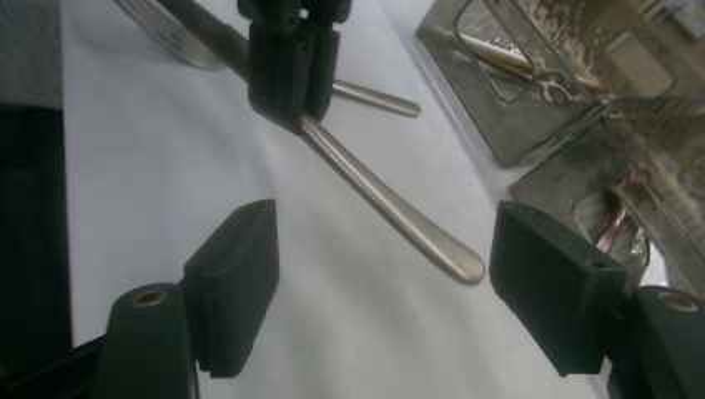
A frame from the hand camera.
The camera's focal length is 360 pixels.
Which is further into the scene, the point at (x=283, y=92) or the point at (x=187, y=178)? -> Of the point at (x=283, y=92) and the point at (x=187, y=178), the one sitting further away is the point at (x=187, y=178).
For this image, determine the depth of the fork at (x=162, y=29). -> The estimated depth of the fork at (x=162, y=29) from the camera is 0.195 m.
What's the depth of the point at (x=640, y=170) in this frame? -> Measured from the camera, the point at (x=640, y=170) is 0.190 m away.
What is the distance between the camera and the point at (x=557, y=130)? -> The camera is separated from the point at (x=557, y=130) by 0.230 m.
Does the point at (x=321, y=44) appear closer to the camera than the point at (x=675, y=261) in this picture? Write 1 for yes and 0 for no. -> 1
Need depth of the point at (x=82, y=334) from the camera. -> Relative to the camera, the point at (x=82, y=334) sits at a depth of 0.123 m.
